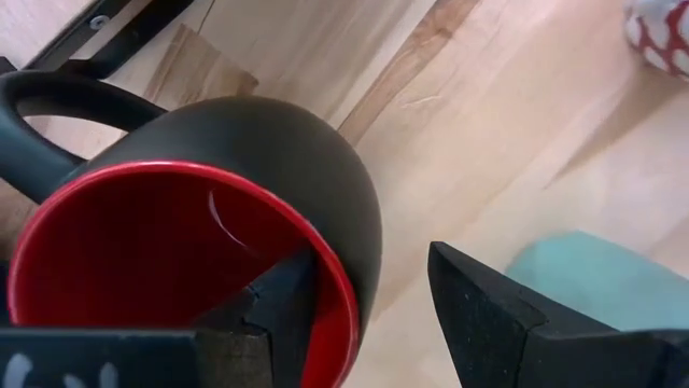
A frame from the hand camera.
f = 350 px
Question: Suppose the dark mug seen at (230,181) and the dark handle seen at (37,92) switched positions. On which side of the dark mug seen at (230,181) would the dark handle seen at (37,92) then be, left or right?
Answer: right

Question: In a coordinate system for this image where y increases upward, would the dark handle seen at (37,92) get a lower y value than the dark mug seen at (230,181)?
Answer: no

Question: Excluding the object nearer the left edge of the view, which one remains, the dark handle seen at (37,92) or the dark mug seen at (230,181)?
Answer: the dark mug

